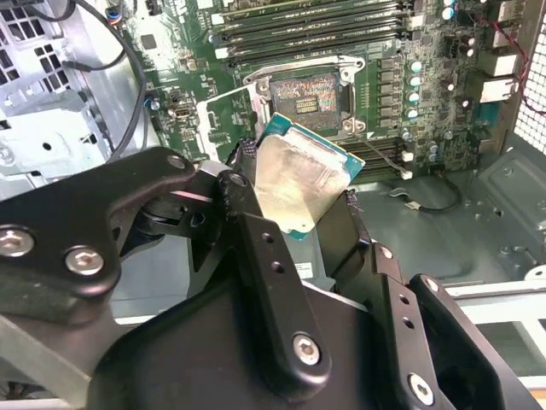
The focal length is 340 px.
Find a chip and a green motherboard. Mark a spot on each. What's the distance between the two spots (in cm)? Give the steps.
Chip: at (308, 100), depth ≈ 29.6 cm
Green motherboard: at (398, 76), depth ≈ 28.4 cm
Offset in the image plane ≈ 7.7 cm
Depth offset = 29.6 − 28.4 = 1.2 cm
Straight-line distance = √(offset in the image plane² + depth offset²) = √(7.7² + 1.2²) = 7.8 cm
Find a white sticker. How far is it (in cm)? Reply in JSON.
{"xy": [308, 271], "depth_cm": 26.7}
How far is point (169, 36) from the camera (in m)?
0.271
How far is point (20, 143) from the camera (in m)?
0.238
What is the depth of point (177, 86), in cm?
29.4
